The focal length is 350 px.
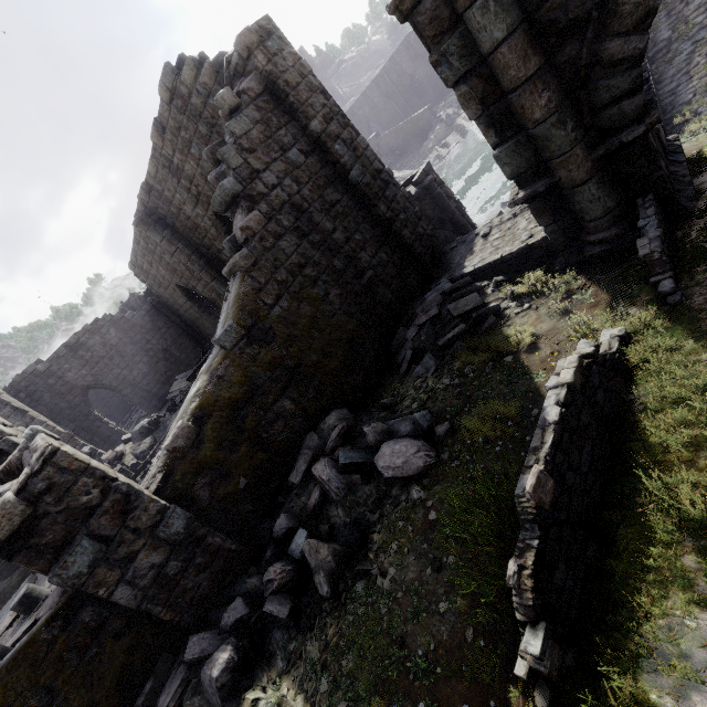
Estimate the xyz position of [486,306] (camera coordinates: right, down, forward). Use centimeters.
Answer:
(293, -103, 778)

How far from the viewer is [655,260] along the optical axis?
478 cm

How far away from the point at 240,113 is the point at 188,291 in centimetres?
1477

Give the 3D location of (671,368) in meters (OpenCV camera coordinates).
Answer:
(3.46, 0.16, 3.85)

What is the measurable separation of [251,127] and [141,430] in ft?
45.1

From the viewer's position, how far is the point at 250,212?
7707 mm

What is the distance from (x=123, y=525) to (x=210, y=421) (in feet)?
6.43

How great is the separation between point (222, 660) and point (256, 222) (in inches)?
296

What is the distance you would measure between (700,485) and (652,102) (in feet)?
19.1

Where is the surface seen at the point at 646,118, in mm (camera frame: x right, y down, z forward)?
(4333, -3468, 5223)

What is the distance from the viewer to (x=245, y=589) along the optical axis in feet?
18.9

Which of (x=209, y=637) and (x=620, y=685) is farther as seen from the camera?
(x=209, y=637)

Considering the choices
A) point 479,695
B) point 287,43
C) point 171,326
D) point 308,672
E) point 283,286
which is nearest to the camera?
point 479,695

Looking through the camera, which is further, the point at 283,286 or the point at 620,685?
the point at 283,286

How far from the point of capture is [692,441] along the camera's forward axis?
10.4ft

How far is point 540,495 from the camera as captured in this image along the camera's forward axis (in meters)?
3.04

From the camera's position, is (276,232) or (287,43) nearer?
(276,232)

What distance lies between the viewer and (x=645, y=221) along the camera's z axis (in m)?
5.27

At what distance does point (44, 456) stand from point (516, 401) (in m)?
6.65

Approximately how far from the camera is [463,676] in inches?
129

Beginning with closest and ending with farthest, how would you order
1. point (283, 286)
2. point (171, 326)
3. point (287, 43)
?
point (283, 286), point (287, 43), point (171, 326)

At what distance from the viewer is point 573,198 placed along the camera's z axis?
6238mm

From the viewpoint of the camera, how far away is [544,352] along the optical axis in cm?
587
